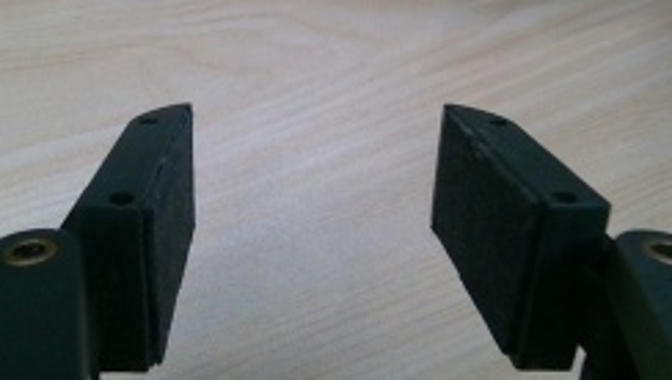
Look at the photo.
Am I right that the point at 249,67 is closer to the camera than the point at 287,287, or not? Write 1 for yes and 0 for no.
0
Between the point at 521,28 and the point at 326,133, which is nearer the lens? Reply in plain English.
The point at 326,133 is closest.
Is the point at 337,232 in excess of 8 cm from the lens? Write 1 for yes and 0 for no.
1
